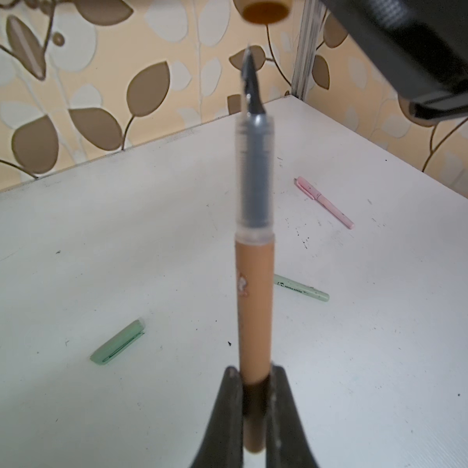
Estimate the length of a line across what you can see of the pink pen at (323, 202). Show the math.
Real span ≈ 13.5 cm
Edges: (296, 178), (352, 228)
Span in the image = √((352 − 296)² + (228 − 178)²) = 75 px
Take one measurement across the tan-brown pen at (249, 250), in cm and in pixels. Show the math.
Real span ≈ 1.1 cm
Edges: (235, 250), (273, 250)
Span in the image = 273 − 235 = 38 px
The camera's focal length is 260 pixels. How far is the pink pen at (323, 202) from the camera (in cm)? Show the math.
Depth = focal length × real span / span in the image = 260 × 13.5 / 75 = 46.8 cm
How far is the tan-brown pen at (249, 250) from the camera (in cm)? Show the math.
Depth = focal length × real span / span in the image = 260 × 1.1 / 38 = 7.5 cm
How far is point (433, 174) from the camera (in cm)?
59.7
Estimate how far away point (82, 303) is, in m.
0.331
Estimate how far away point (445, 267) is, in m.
0.400
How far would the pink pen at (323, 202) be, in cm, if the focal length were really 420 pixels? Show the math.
Depth = focal length × real span / span in the image = 420 × 13.5 / 75 = 75.6 cm
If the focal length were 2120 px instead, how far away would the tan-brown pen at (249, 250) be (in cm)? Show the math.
Depth = focal length × real span / span in the image = 2120 × 1.1 / 38 = 61.4 cm
